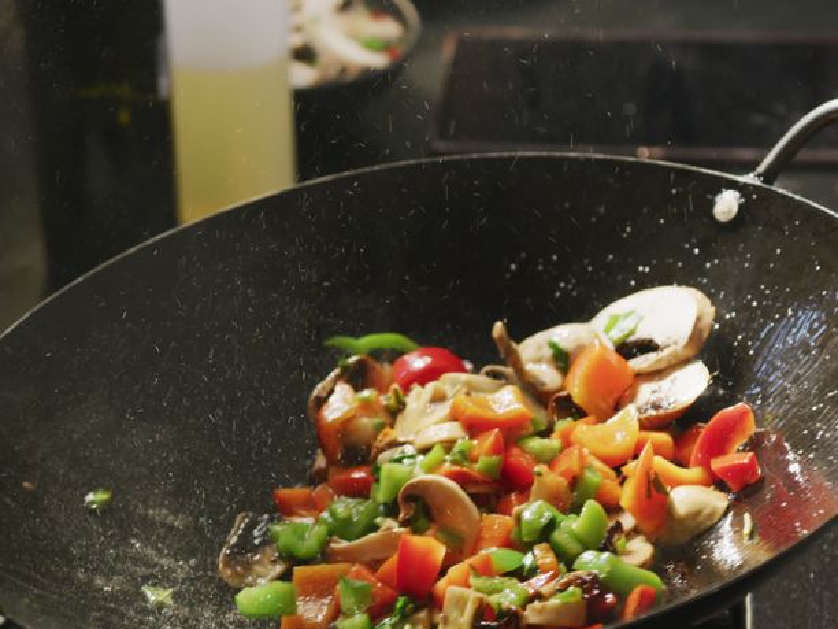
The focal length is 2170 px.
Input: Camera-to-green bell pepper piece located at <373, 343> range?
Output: 781 mm from the camera.
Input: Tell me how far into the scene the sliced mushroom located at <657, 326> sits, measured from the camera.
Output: That's 745 mm.
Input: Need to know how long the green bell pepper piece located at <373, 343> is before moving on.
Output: 33 mm end to end.
